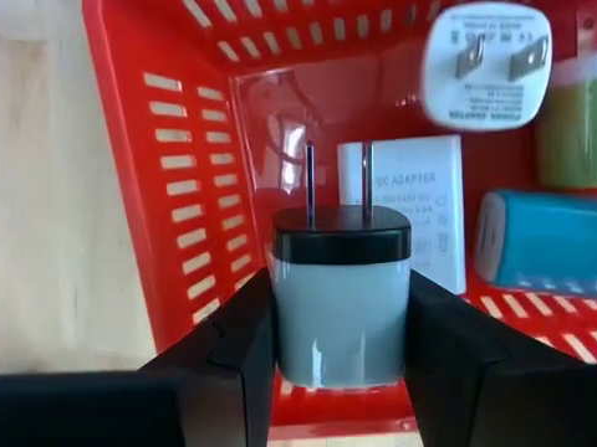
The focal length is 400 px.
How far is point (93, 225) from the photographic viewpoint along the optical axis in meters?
0.16

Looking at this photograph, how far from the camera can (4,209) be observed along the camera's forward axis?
16.7 cm

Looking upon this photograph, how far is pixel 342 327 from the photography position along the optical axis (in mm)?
83

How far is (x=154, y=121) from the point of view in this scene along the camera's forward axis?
10.3 centimetres

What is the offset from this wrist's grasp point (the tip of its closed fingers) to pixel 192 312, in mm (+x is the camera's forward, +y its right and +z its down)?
(1, -41, 6)

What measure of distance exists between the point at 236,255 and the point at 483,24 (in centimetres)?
9.6

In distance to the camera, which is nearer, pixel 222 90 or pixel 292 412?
pixel 292 412

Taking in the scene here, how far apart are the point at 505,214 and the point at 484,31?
4.9cm

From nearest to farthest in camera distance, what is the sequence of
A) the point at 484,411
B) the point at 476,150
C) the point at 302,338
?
1. the point at 484,411
2. the point at 302,338
3. the point at 476,150

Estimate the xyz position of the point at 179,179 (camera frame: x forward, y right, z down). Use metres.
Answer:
(0.110, -0.032, -0.012)

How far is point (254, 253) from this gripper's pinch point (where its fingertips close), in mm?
48

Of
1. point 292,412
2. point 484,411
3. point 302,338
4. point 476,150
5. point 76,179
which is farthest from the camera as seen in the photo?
point 76,179

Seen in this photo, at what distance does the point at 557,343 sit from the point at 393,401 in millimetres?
52

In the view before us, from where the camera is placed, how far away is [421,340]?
8.2cm

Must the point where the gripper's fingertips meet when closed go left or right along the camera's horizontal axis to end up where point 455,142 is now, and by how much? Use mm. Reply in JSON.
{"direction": "right", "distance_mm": 31}

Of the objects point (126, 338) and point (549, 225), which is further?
point (126, 338)

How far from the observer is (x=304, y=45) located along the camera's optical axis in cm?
12.8

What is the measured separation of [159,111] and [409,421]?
10.0 centimetres

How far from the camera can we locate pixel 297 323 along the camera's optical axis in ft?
0.28

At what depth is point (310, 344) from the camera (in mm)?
84

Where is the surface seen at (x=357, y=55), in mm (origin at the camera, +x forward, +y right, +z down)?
(135, 20, -56)

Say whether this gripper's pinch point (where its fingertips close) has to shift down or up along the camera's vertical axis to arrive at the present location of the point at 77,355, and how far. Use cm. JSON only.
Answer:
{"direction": "down", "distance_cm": 3.8}

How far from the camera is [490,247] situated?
0.12m

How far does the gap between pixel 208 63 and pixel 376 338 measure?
9.8cm

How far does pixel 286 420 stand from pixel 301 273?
0.04 m

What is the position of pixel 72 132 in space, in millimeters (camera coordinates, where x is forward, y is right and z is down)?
(157, -87, -35)

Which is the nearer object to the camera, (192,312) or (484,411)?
(484,411)
